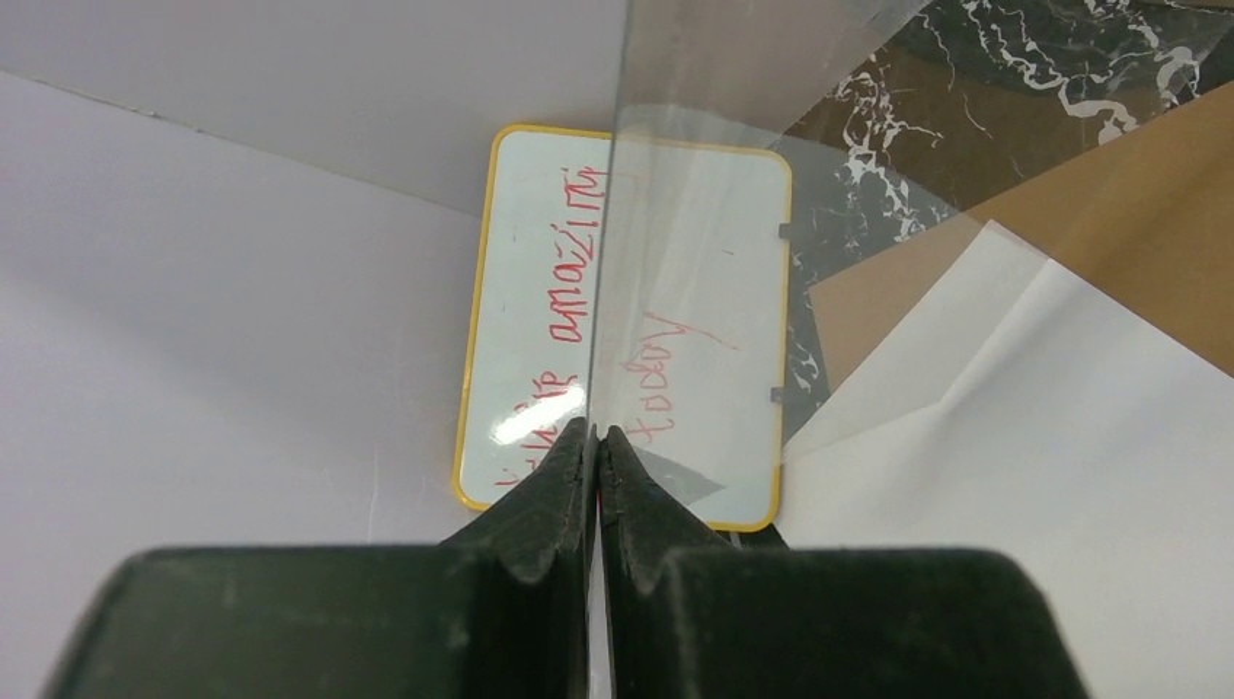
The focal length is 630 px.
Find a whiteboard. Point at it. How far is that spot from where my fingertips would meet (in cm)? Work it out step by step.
Where the fingertips would meet: at (595, 430), depth ≈ 14.9 cm
Whiteboard: at (700, 328), depth ≈ 53.2 cm
Forward = object depth - fingertip depth = 53.2 - 14.9 = 38.3 cm
Right of the fingertips ≈ 8.3 cm
Down from the fingertips ≈ -4.1 cm
Total distance = sqrt(forward^2 + right^2 + down^2) = sqrt(38.3^2 + 8.3^2 + (-4.1)^2) = 39.4 cm
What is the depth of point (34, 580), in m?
0.346
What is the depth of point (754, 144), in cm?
54.1
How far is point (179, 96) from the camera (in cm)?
49.7
